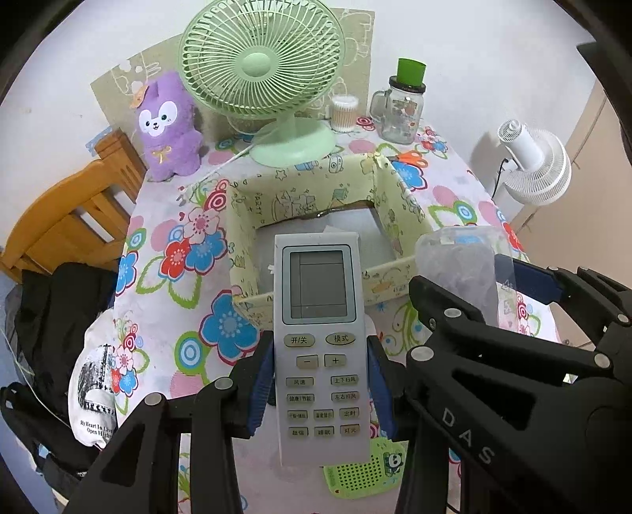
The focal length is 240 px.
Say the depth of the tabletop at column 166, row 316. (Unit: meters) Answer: The camera is 0.287 m from the tabletop at column 166, row 316.
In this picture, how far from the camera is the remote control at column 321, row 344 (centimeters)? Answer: Close to 10.7 cm.
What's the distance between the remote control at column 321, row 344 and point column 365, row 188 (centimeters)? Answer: 26.0 cm or so.
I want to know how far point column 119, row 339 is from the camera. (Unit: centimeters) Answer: The depth is 26.8 cm.
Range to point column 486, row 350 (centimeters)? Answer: I'd say 6.4 cm.
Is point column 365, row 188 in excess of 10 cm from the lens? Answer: yep
